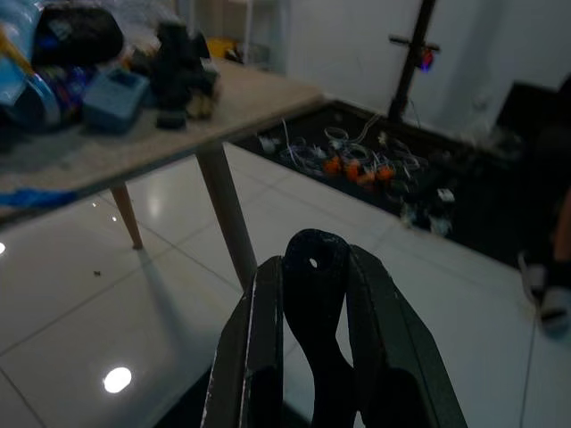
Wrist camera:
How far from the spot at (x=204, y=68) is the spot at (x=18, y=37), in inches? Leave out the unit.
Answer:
7.1
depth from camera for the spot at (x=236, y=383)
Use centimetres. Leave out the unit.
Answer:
6.3
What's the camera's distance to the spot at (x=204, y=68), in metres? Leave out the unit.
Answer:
0.436
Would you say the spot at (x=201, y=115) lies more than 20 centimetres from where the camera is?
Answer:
yes
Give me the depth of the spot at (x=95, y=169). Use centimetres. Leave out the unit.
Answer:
31.7
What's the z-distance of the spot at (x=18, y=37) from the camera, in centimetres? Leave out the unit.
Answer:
31.6
